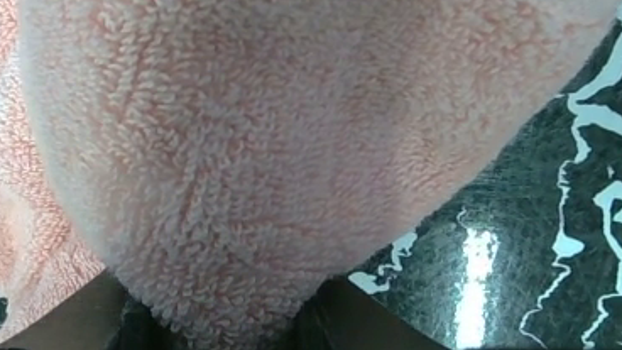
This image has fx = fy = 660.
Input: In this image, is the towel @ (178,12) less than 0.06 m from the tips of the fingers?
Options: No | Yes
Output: No
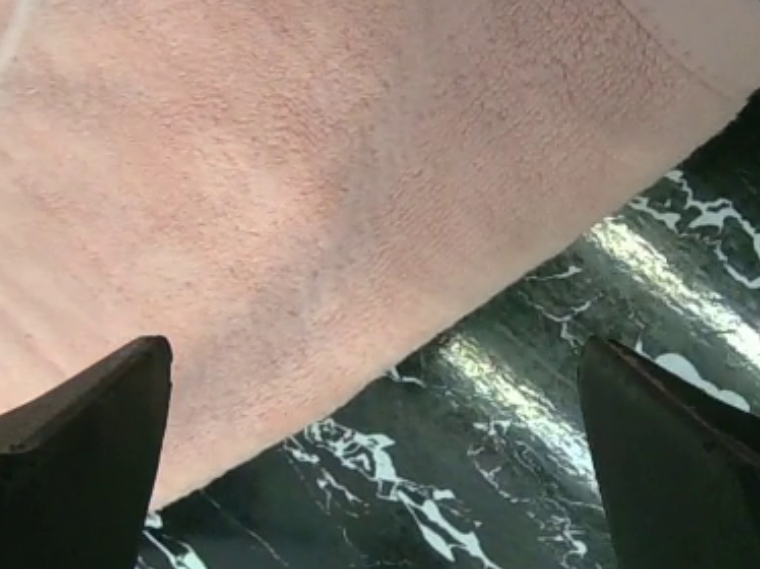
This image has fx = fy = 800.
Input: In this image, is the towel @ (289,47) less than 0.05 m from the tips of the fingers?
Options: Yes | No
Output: No
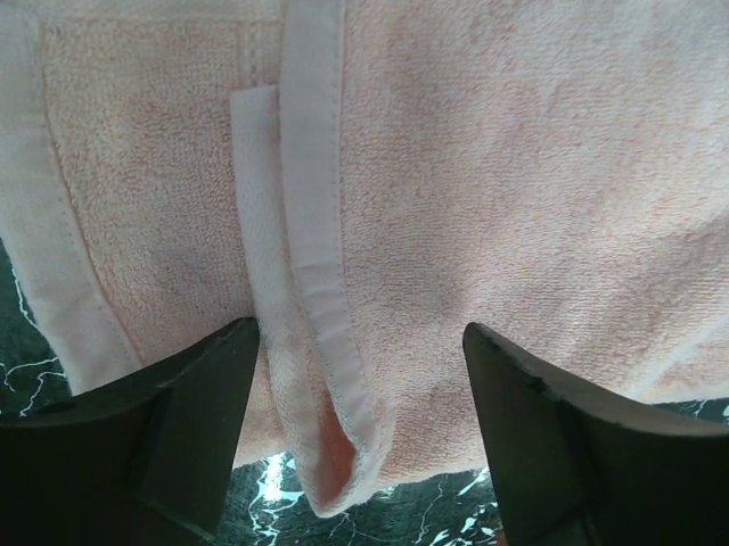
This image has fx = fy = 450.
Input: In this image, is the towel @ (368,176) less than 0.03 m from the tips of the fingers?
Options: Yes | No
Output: No
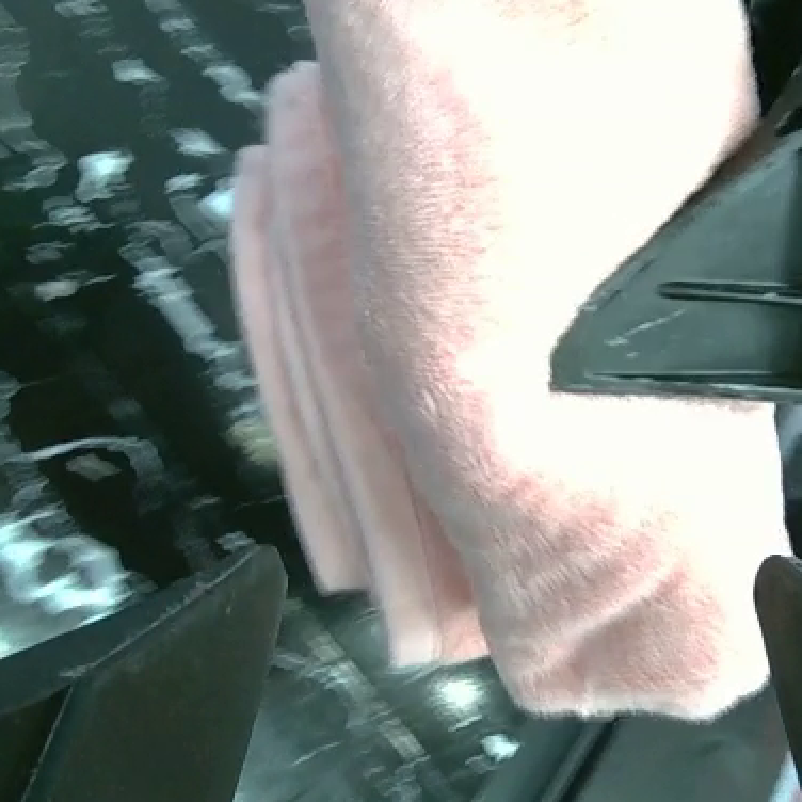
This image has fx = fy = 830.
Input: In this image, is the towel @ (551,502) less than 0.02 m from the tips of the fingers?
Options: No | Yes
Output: No
